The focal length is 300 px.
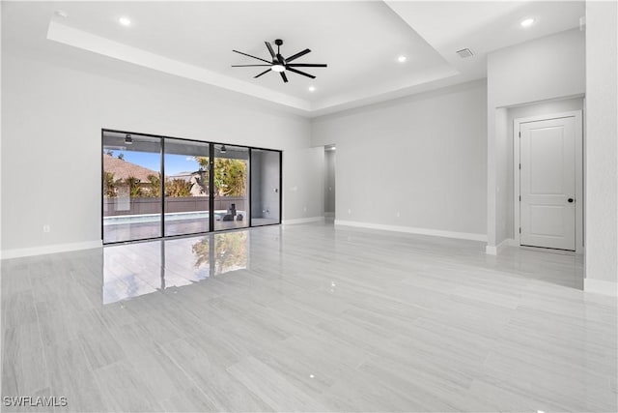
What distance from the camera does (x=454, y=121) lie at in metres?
6.78

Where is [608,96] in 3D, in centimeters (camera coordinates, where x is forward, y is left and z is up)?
(306, -305, 112)

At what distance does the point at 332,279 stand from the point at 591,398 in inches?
93.8

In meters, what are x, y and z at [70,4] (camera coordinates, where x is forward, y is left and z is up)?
(4.06, 3.21, 2.73)

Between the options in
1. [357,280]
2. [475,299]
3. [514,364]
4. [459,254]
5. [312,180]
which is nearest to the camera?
[514,364]

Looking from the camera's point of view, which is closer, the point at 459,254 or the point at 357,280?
the point at 357,280

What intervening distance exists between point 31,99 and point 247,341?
5734mm

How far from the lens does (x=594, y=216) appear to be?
3.16 meters

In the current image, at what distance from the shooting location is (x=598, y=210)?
313 cm

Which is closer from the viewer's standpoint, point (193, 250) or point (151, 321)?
point (151, 321)

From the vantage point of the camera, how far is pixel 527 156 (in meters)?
5.57

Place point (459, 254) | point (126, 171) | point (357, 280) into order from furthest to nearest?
point (126, 171), point (459, 254), point (357, 280)

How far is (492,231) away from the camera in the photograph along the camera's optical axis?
507 centimetres

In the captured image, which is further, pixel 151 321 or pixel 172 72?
pixel 172 72

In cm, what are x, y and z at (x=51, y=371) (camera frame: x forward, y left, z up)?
(179, 153, -98)

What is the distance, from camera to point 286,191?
360 inches

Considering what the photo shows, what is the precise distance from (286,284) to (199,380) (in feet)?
5.72

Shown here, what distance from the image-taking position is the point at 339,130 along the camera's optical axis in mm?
9031

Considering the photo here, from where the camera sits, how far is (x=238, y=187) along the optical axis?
8.17 metres

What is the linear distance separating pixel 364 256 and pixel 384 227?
11.4ft

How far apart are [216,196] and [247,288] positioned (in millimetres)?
4770

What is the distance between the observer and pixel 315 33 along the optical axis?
488cm

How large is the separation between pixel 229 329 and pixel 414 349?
137 cm
